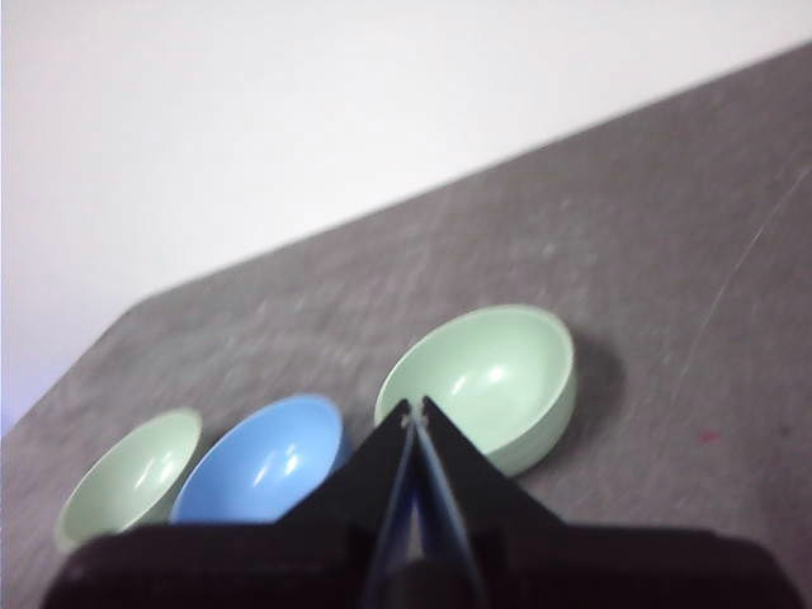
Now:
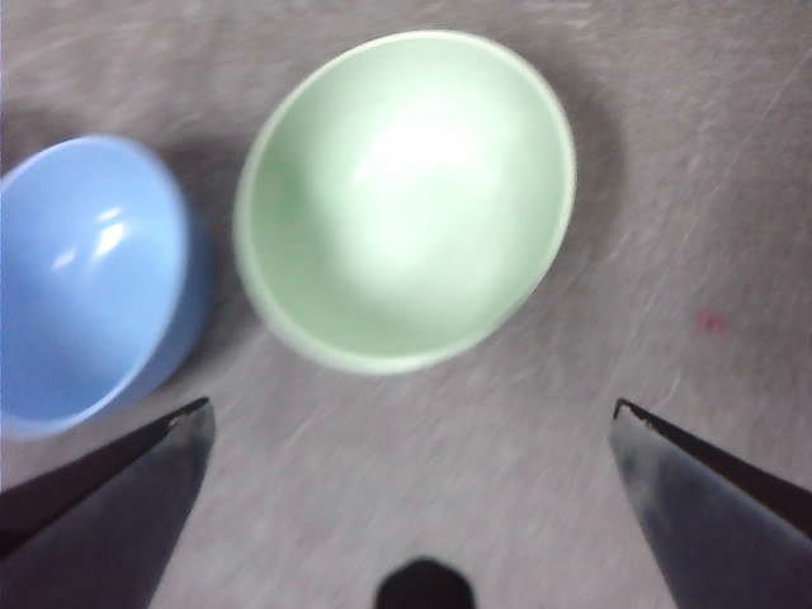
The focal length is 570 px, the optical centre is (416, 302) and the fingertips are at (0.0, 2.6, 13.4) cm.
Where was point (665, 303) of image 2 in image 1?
[672, 433]
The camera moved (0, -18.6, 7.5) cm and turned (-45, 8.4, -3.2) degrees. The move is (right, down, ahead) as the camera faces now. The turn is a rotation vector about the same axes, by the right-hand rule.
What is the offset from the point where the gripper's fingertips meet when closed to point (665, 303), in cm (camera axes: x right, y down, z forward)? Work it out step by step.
In image 1: (672, 433)
Lens distortion: small
Without the rotation = (672, 433) rotated by (45, -8.4, 3.2) degrees = (606, -35)
Parallax in y = -35 - 303 = -338 px
Pixels from centre = -35 - 302 = -337 px
Depth = (focal length * move down - pixels from centre * move ahead) / parallax = (570 * (-18.6) - (-337) * 7.5) / (-338) = (-10602 - (-2527.5)) / (-338) = -8074.5 / (-338) = 23.9 cm
Right of the camera = (x - centre x) * depth / focal length = (665 - 416) * 23.9 / 570 = 10.4 cm
Down from the camera = (y - centre y) * depth / focal length = (303 - 302) * 23.9 / 570 = 0.0 cm
From the fingertips = (right, down, depth) - fingertips = (10.4, 0.0, 23.9) - (0.0, 2.6, 13.4) = (10.4, -2.6, 10.5) cm
Between the fingers? no
